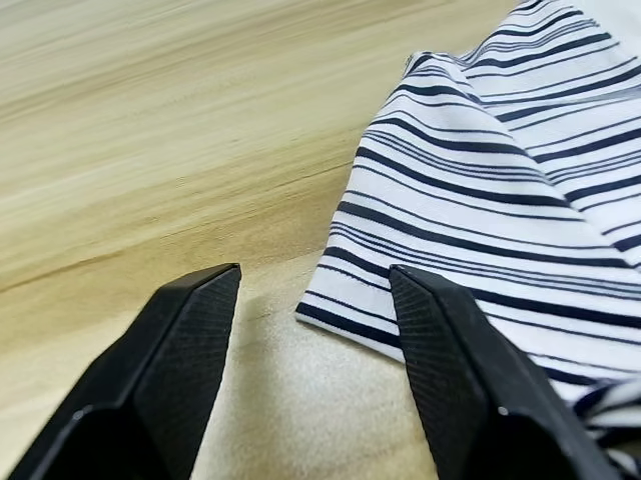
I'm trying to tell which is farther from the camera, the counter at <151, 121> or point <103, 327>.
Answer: I think the counter at <151, 121>.
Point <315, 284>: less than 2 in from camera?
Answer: No
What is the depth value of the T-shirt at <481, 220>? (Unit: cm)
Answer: Roughly 10.9 cm.
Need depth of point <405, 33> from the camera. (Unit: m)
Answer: Depth: 0.192 m.
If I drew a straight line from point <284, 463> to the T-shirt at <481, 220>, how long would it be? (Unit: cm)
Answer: Best guess: 9.9 cm.
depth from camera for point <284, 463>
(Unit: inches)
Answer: 3.2 in from the camera.
